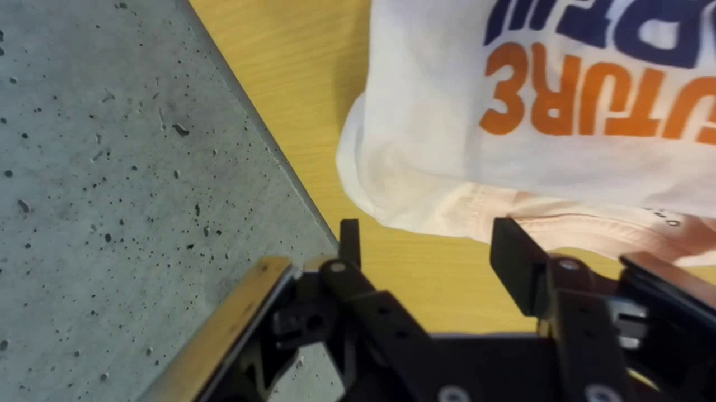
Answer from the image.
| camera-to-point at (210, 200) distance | 27cm |
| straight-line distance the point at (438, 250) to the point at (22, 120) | 28cm |
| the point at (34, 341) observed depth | 19cm |
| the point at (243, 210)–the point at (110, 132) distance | 10cm |
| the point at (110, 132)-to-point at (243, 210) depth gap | 8cm |
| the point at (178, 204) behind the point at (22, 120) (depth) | 7cm |
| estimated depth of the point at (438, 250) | 35cm |
